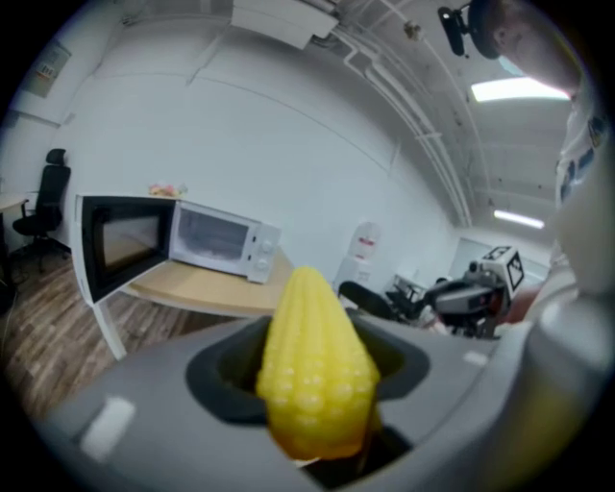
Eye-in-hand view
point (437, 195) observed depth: 2.51 metres
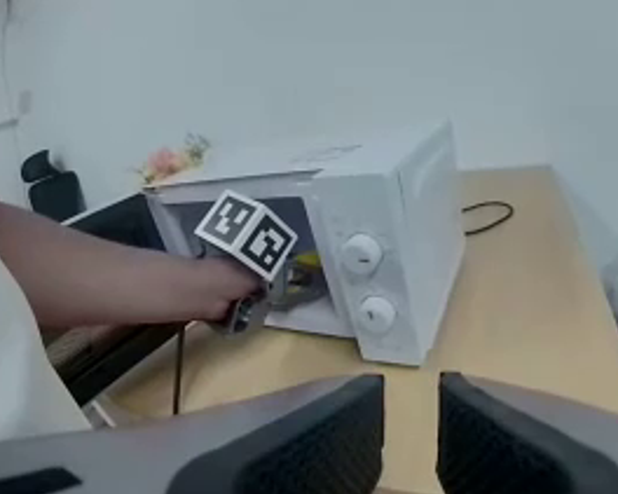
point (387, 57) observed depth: 0.97 metres
